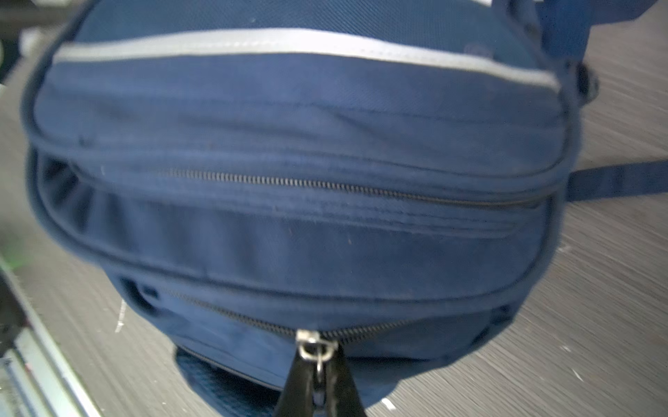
sensor-to-point x=348, y=185 distance (cm) = 7.3
real distance point x=82, y=43 to point x=348, y=185 (cm) = 12.6
point x=358, y=53 depth from viewpoint (cm) = 8.3
